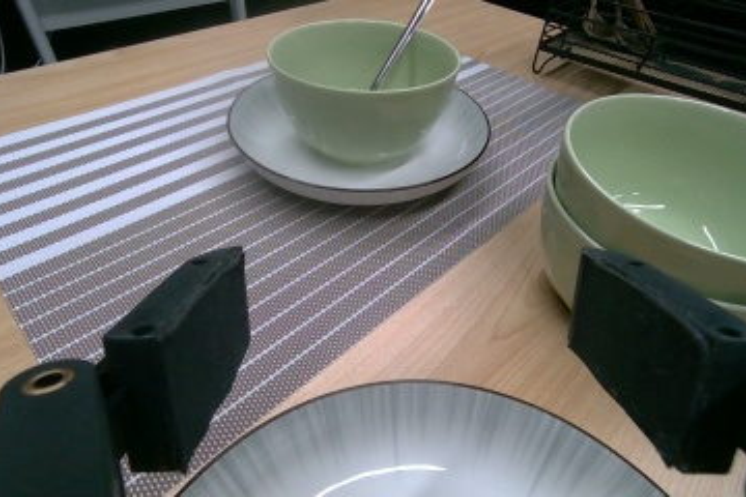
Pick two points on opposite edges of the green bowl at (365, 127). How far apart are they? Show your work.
True span: about 12.8 cm
Edges: (273, 84), (446, 99)
Apparent span = sqrt((446 - 273)^2 + (99 - 84)^2) = 174 px
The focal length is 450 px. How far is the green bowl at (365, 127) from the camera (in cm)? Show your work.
Distance from the camera = focal length * true span / apparent span = 450 * 12.8 / 174 = 33.1 cm
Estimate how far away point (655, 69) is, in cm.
50.7
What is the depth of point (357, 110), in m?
0.32
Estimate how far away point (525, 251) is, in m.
0.33
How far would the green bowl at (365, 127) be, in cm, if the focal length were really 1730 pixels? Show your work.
Distance from the camera = focal length * true span / apparent span = 1730 * 12.8 / 174 = 127.3 cm
